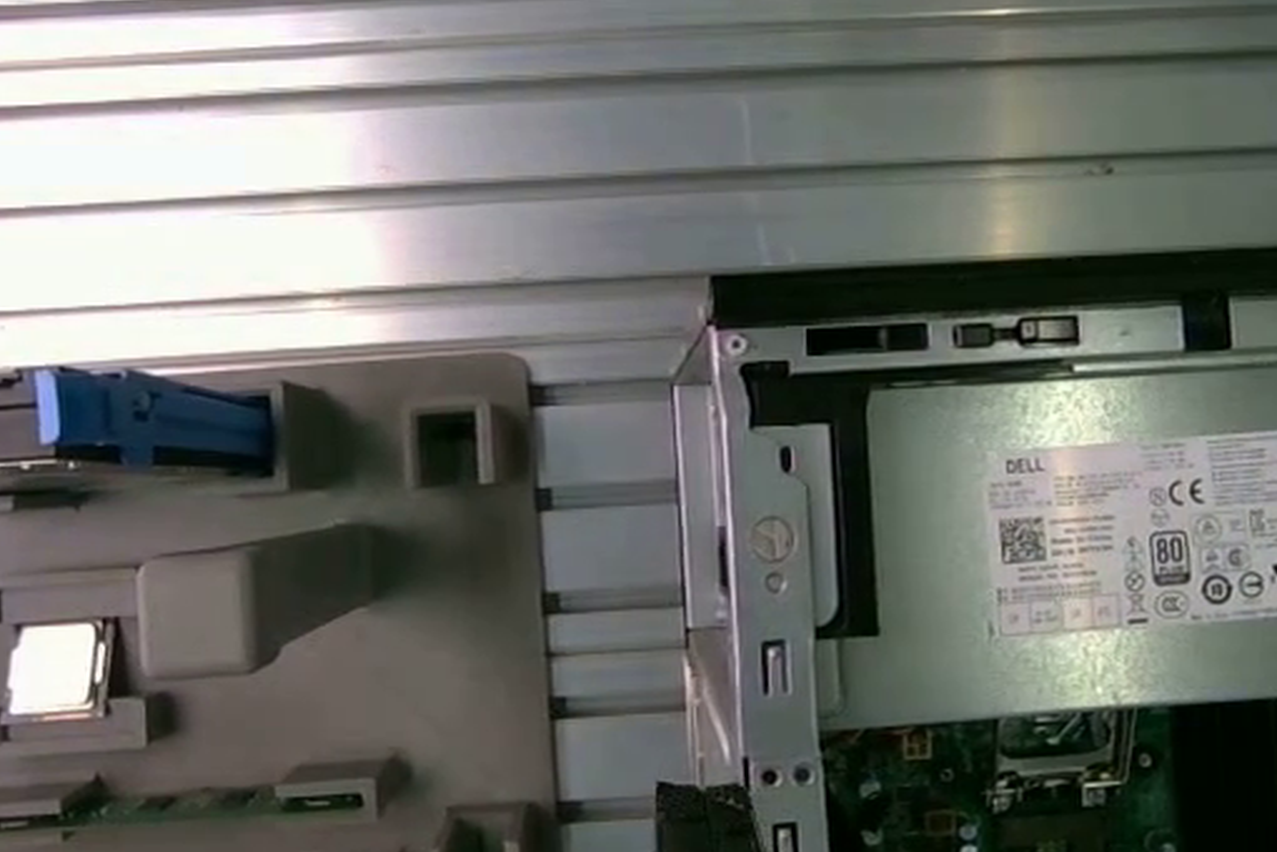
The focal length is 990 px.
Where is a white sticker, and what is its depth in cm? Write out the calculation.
Location: (1183, 527)
Endpoints: (1148, 445), (1161, 625)
Size in the image = sqrt((1161 - 1148)^2 + (625 - 445)^2) = 180 px
Real size: about 4.1 cm
Distance from the camera = focal length * real size / size in the image = 990 * 4.1 / 180 = 22.5 cm
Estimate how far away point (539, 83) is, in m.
0.384
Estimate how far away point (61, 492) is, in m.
0.361
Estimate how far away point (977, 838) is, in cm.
35.9
